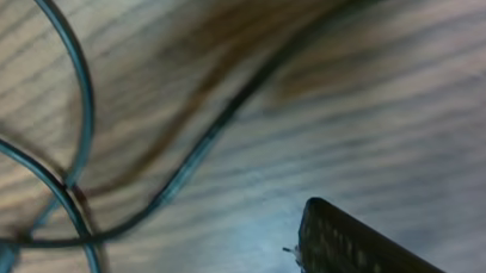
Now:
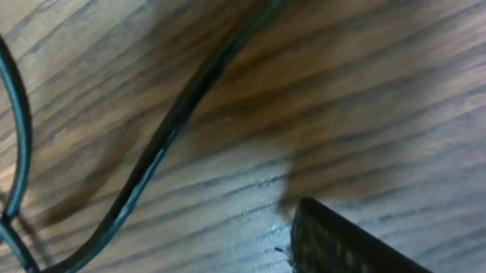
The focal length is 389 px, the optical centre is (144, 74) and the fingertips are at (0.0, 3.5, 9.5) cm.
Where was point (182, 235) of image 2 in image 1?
[212, 212]
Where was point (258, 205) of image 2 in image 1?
[278, 193]
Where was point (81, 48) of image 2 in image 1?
[146, 57]
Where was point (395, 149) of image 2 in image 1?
[389, 154]
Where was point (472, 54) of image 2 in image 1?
[454, 87]
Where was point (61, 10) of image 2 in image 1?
[133, 24]
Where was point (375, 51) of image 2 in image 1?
[383, 77]
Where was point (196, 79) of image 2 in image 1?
[237, 89]
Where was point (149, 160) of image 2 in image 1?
[192, 150]
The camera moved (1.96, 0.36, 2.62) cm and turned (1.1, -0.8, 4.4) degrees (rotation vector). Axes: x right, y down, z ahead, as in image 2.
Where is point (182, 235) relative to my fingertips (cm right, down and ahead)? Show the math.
Same point in image 1: (212, 212)
Lens distortion: small
Without the rotation = (212, 212) rotated by (-1.1, 0.8, -4.4) degrees = (229, 215)
Disparity in x = 229 - 182 = 47 px
Pixels from centre = 229 - 144 = 85 px
Depth = (focal length × move right - pixels from centre × move ahead) / disparity = (389 × 1.96 - 85 × 2.62) / 47 = (762.44 - 222.7) / 47 = 539.74 / 47 = 11.5 cm
Right of the camera = (x - centre x) × depth / focal length = (182 - 144) × 11.5 / 389 = 1.1 cm
Down from the camera = (y - centre y) × depth / focal length = (235 - 74) × 11.5 / 389 = 4.8 cm
From the fingertips = (right, down, depth) - fingertips = (1.1, 4.8, 11.5) - (0.0, 3.5, 9.5) = (1.1, 1.3, 2.0) cm
If I closed now, would that point be between the fingertips? no
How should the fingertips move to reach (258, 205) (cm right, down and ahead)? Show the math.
Same point in image 1: (278, 193)
Lens distortion: small
Without the rotation = (278, 193) rotated by (-1.1, 0.8, -4.4) degrees = (294, 191)
Disparity in x = 294 - 258 = 36 px
Pixels from centre = 294 - 144 = 150 px
Depth = (focal length × move right - pixels from centre × move ahead) / disparity = (389 × 1.96 - 150 × 2.62) / 36 = (762.44 - 393) / 36 = 369.44 / 36 = 10.3 cm
Right of the camera = (x - centre x) × depth / focal length = (258 - 144) × 10.3 / 389 = 3.0 cm
Down from the camera = (y - centre y) × depth / focal length = (205 - 74) × 10.3 / 389 = 3.5 cm
From the fingertips = (right, down, depth) - fingertips = (3.0, 3.5, 10.3) - (0.0, 3.5, 9.5) = (3.0, 0.0, 0.8) cm
If I closed now, would that point be between the fingertips? maybe
